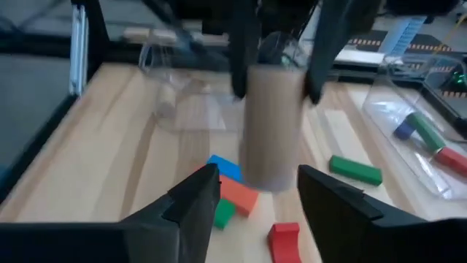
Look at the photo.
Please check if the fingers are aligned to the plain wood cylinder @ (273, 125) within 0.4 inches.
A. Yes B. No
B
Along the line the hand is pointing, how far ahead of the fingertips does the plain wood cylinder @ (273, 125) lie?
0.010 meters.
